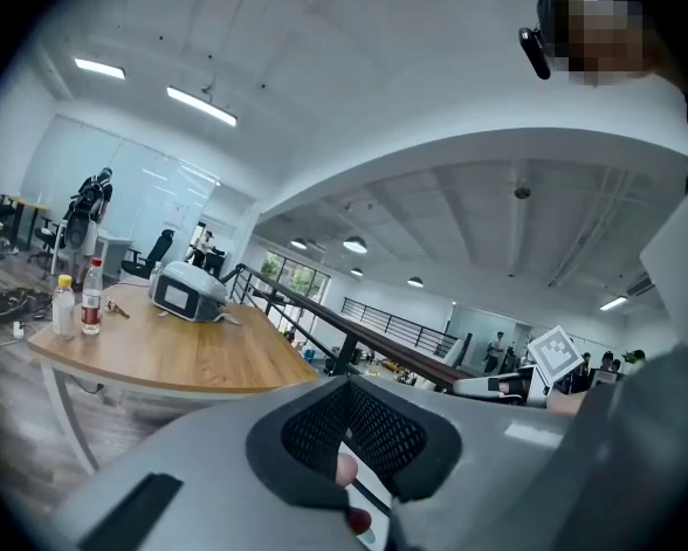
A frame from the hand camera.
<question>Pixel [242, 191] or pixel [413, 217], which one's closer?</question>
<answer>Pixel [242, 191].</answer>
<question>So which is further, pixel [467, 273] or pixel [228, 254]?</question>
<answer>Pixel [467, 273].</answer>
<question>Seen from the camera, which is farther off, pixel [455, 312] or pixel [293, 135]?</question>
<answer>Pixel [455, 312].</answer>
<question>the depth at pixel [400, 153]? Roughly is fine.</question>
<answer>1.1 meters.</answer>
